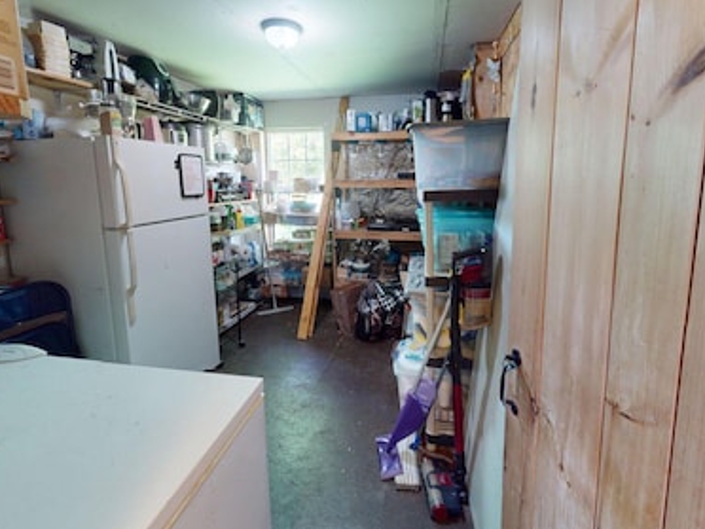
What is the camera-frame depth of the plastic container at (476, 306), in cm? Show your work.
Opposite edges: (476, 287), (476, 329)
Actual size across the line of sight ≈ 14.8 cm
Size in pixels = 329 - 287 = 42 px
Focal length ≈ 380 px
Distance from the camera = focal length * actual size / size in pixels = 380 * 14.8 / 42 = 133.9 cm
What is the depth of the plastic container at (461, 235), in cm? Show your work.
Opposite edges: (419, 221), (494, 221)
Actual size across the line of sight ≈ 29.7 cm
Size in pixels = 494 - 419 = 75 px
Distance from the camera = focal length * actual size / size in pixels = 380 * 29.7 / 75 = 150.5 cm
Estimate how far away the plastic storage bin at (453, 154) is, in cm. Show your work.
Opposite edges: (412, 158), (504, 158)
Actual size across the line of sight ≈ 34.2 cm
Size in pixels = 504 - 412 = 92 px
Distance from the camera = focal length * actual size / size in pixels = 380 * 34.2 / 92 = 141.3 cm
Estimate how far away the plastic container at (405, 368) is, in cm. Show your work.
Opposite edges: (403, 339), (400, 408)
Actual size across the line of sight ≈ 34.3 cm
Size in pixels = sqrt((403 - 400)^2 + (408 - 339)^2) = 69 px
Distance from the camera = focal length * actual size / size in pixels = 380 * 34.3 / 69 = 188.9 cm
